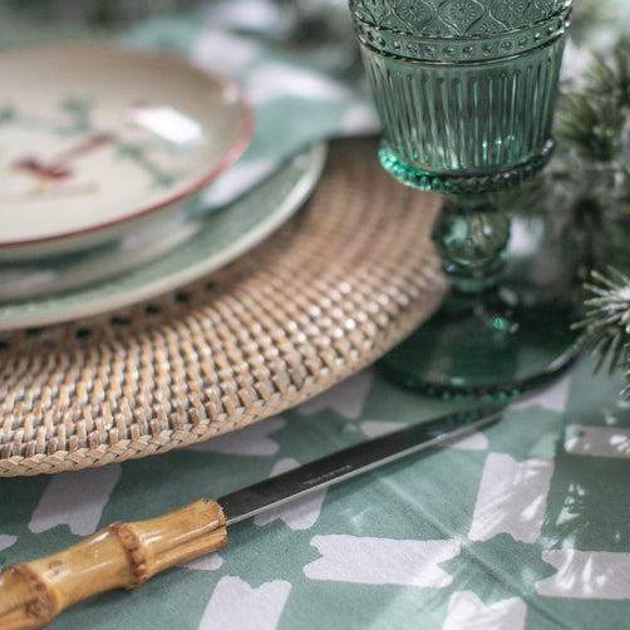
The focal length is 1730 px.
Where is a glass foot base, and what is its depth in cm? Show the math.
Pixel: (487, 345)
Opposite edges: (380, 368), (572, 328)
Apparent span = sqrt((572 - 380)^2 + (368 - 328)^2) = 196 px
Real span: about 6.2 cm
Depth = focal length * real span / apparent span = 1730 * 6.2 / 196 = 54.7 cm
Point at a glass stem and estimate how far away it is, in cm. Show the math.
Pixel: (472, 244)
Opposite edges: (472, 200), (472, 294)
Apparent span = 294 - 200 = 94 px
Real span: about 2.9 cm
Depth = focal length * real span / apparent span = 1730 * 2.9 / 94 = 53.4 cm
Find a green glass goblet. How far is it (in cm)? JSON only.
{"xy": [466, 58], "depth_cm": 49.1}
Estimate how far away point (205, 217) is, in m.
0.577
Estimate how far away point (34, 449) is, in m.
0.484
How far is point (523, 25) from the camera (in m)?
0.492
